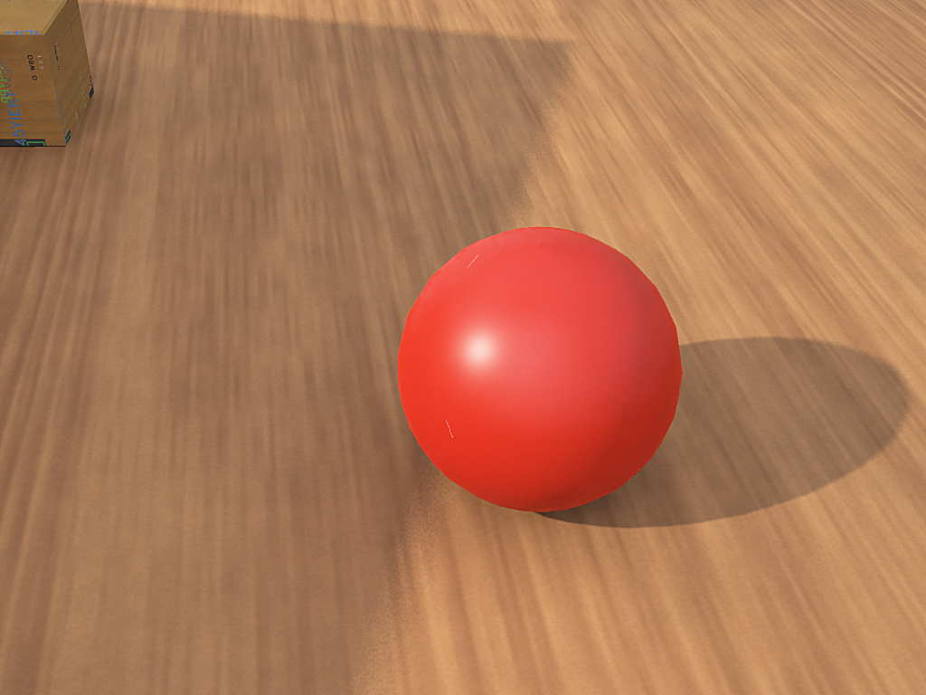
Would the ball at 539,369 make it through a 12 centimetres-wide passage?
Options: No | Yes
Yes
